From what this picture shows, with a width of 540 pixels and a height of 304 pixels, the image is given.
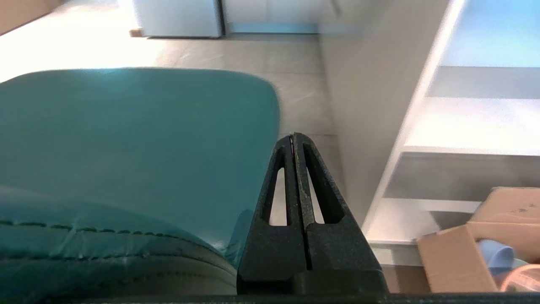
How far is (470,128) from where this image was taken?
53.9cm

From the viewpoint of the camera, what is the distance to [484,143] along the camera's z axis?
1.669 feet

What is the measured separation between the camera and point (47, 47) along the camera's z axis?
6.126 feet

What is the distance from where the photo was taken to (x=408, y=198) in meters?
0.844

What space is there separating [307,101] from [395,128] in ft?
3.042

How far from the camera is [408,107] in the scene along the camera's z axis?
0.462m

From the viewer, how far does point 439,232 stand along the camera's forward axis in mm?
687

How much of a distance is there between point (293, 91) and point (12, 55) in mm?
1885

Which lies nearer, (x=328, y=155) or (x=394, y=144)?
(x=394, y=144)

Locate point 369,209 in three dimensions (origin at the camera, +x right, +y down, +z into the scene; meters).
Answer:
(0.239, 0.139, 0.667)

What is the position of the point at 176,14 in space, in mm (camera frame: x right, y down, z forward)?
(-690, -993, 1938)

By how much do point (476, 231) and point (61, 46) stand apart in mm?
2519

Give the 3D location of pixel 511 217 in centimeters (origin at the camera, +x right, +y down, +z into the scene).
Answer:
(56.2, 15.2, 63.0)

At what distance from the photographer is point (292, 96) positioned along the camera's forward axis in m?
1.449

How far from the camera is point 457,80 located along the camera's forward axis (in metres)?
0.655

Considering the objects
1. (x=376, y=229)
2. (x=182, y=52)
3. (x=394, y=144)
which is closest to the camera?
(x=394, y=144)

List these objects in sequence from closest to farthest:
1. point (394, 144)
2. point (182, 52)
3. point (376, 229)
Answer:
point (394, 144), point (376, 229), point (182, 52)

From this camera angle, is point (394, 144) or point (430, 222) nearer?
point (394, 144)

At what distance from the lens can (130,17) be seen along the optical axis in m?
2.265

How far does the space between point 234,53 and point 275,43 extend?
1.062ft

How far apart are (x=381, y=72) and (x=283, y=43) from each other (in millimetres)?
1463

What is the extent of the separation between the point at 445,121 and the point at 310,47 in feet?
4.894
